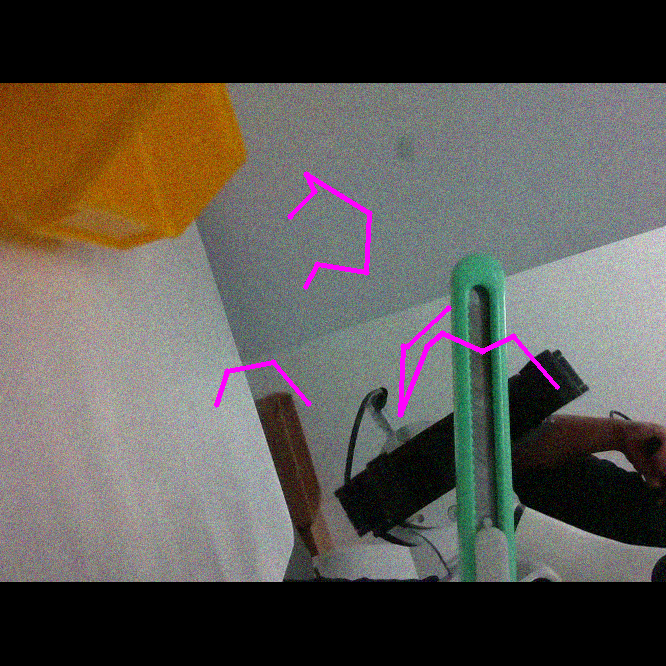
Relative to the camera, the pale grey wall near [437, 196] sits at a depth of 80.4 cm.
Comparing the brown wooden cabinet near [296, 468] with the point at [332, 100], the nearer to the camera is the point at [332, 100].
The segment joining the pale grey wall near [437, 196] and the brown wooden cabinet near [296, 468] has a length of 182.2 cm.
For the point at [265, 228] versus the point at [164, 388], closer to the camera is the point at [164, 388].
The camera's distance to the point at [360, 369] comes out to 266.4 cm.
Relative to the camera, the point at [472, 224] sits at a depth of 81.6 cm.
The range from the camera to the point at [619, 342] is 248.4 cm.
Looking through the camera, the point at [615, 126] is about 78.2 cm away.
